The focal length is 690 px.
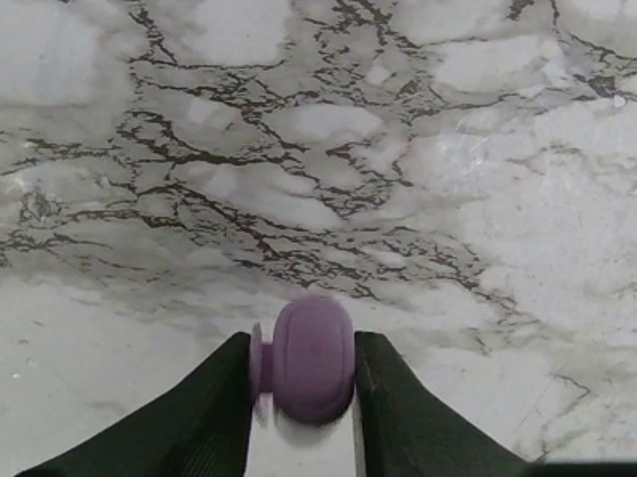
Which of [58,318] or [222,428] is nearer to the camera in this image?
[222,428]

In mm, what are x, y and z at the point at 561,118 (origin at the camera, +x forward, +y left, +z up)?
(173, -61, 30)

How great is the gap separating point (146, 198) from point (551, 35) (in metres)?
0.103

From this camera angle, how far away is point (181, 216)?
0.546 ft

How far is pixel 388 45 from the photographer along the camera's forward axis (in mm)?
157

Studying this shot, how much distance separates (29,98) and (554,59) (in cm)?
12.0

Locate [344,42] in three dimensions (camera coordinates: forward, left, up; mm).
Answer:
(155, -6, 44)

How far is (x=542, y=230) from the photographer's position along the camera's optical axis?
18.6 centimetres

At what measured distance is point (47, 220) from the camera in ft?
0.529

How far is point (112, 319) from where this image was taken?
17.5 cm

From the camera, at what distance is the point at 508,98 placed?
16.8 cm

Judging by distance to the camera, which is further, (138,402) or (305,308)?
(138,402)

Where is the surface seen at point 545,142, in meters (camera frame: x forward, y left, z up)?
(0.175, -0.057, 0.024)

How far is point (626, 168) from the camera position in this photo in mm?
182

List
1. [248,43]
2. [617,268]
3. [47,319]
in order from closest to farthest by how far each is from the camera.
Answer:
[248,43]
[47,319]
[617,268]

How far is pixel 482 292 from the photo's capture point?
0.191 meters

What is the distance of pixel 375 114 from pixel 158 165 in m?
0.052

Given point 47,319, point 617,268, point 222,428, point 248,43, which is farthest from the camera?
point 617,268

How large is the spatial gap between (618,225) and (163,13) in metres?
0.131

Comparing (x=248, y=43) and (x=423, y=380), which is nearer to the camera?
(x=248, y=43)

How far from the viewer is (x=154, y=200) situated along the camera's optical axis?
0.537ft

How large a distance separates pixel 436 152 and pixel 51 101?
89 millimetres

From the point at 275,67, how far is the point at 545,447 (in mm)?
152
